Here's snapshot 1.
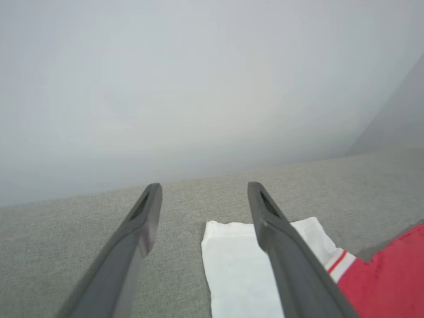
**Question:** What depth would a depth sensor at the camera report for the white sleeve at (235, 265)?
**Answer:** 24.4 centimeters

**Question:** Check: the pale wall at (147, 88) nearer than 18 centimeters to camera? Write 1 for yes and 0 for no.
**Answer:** 0

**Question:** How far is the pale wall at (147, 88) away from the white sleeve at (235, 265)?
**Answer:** 26.6 centimeters

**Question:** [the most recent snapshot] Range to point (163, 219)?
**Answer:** 28.1 centimeters

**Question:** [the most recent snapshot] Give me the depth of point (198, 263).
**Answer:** 24.4 centimeters

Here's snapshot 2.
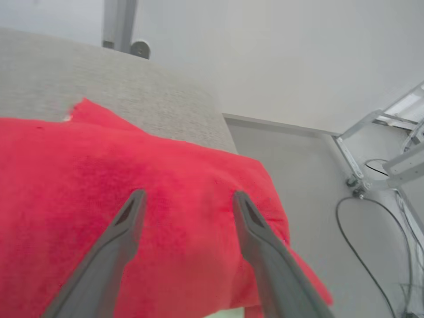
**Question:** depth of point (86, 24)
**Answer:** 35.1 centimeters

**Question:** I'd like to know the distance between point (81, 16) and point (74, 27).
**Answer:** 2.6 centimeters

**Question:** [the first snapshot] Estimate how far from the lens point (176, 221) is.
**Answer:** 28.1 centimeters

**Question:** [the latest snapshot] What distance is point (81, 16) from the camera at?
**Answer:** 33.7 centimeters

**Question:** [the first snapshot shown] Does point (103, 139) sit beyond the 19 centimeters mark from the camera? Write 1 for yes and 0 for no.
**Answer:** 1

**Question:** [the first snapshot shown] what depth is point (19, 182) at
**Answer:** 36.5 centimeters

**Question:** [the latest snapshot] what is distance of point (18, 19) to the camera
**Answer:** 30.3 centimeters

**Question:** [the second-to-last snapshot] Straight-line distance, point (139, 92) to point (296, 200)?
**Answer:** 28.3 centimeters

